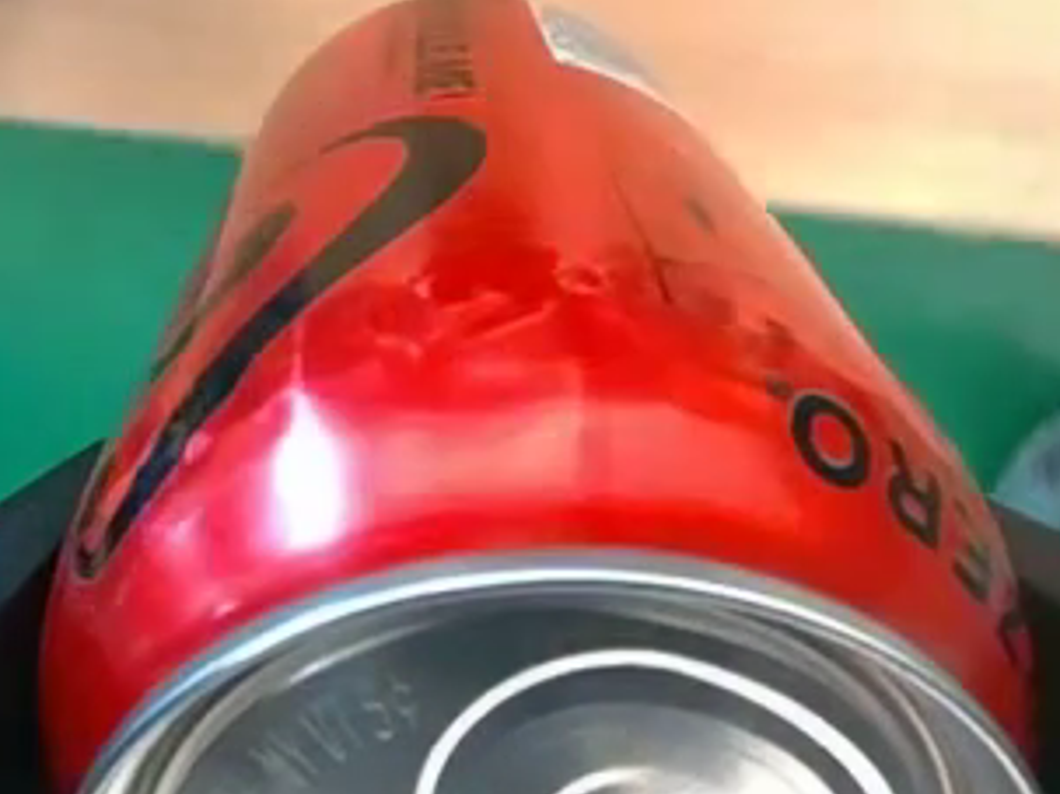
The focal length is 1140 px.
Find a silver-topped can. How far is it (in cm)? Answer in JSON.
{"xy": [610, 732], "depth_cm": 5.7}
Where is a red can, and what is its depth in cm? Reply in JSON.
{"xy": [526, 410], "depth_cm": 5.7}
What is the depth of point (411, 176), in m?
0.08
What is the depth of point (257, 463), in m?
0.06
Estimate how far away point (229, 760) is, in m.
0.06
